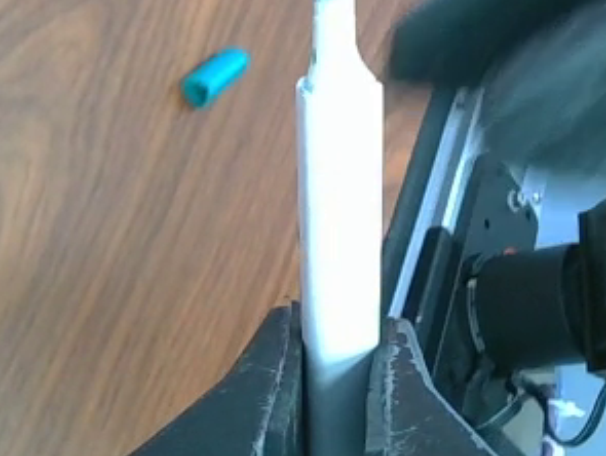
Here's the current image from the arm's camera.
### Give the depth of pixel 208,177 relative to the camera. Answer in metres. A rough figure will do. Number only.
0.32

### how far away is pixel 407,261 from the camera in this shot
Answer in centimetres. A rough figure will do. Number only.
41

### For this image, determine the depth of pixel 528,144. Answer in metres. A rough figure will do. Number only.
0.10

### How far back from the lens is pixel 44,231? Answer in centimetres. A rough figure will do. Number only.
26

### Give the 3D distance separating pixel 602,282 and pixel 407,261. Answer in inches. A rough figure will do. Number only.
4

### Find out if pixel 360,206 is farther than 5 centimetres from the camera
yes

